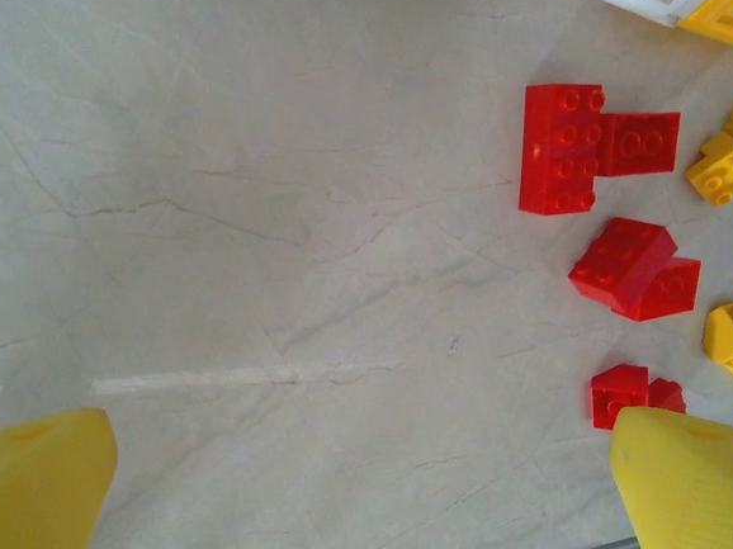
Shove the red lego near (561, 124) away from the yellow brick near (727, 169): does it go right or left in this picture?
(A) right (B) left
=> B
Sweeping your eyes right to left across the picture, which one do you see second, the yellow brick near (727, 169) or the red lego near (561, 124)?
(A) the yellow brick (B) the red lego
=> B
